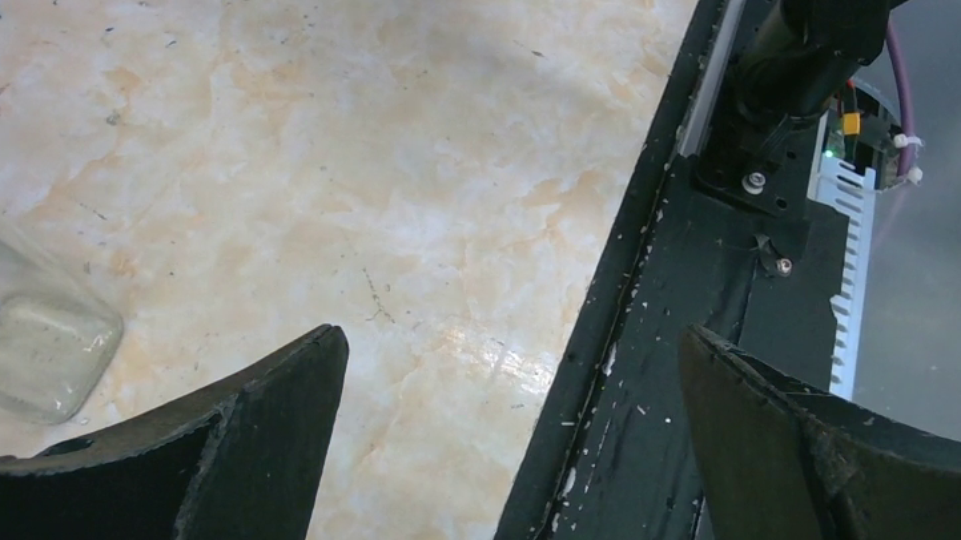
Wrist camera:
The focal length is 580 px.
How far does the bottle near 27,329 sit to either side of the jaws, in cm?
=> Left 21.1 centimetres.
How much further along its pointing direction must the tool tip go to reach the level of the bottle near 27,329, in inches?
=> 2.3 inches.
